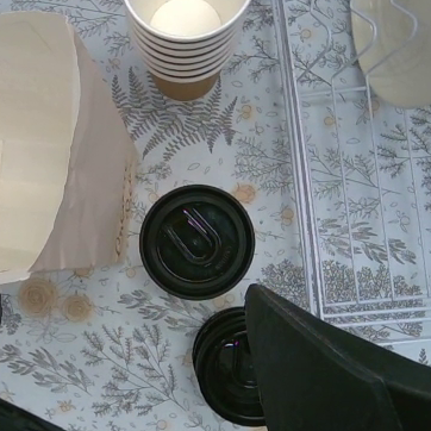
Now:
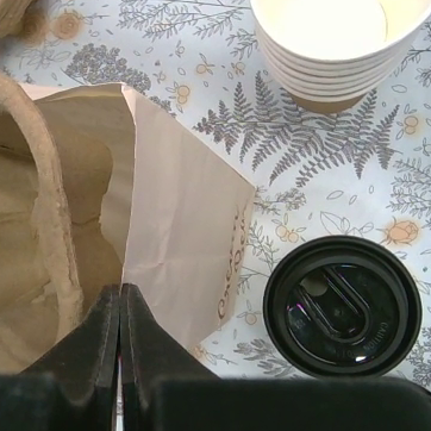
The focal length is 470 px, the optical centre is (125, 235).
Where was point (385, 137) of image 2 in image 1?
[228, 121]
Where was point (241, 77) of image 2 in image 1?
[116, 71]
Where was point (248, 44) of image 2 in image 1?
[122, 44]
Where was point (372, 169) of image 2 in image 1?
[220, 146]
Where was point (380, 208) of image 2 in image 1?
[227, 176]
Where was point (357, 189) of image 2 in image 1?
[210, 162]
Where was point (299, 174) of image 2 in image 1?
[165, 150]
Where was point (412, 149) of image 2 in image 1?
[248, 130]
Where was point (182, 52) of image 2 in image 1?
hidden
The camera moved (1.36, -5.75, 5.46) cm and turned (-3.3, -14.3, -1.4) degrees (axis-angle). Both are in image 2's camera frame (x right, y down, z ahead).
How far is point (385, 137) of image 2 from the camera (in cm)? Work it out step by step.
In image 1: (228, 121)
Lens distortion: small
With the camera's turn undone = (228, 121) rotated by (3.3, 14.3, 1.4) degrees = (368, 84)
Shift in y = 84 - 137 = -53 px
Pixels from centre = 84 - 235 = -151 px
Depth = (focal length * move down - pixels from centre * move ahead) / shift = (470 * (-5.75) - (-151) * 5.46) / (-53) = (-2702.5 - (-824.46)) / (-53) = -1878.04 / (-53) = 35.4 cm
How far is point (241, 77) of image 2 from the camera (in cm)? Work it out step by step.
In image 1: (116, 71)
Lens distortion: small
With the camera's turn undone = (116, 71) rotated by (3.3, 14.3, 1.4) degrees = (241, 36)
Shift in y = 36 - 77 = -41 px
Pixels from centre = 36 - 235 = -199 px
Depth = (focal length * move down - pixels from centre * move ahead) / shift = (470 * (-5.75) - (-199) * 5.46) / (-41) = (-2702.5 - (-1086.54)) / (-41) = -1615.96 / (-41) = 39.4 cm
